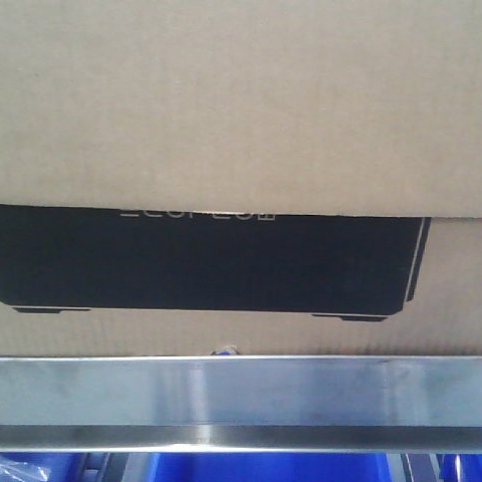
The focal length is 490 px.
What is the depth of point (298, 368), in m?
0.320
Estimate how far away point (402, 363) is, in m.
0.316
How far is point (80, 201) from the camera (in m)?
0.247
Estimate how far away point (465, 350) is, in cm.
32.0
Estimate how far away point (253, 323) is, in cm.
30.6
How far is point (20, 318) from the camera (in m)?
0.303
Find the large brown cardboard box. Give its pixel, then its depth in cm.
(176, 177), 24.0 cm
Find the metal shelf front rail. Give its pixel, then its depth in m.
(152, 400), 0.337 m
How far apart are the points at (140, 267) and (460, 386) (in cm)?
21.9
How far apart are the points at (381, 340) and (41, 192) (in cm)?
21.4
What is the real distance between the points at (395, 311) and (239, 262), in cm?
10.0
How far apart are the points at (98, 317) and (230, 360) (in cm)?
8.6
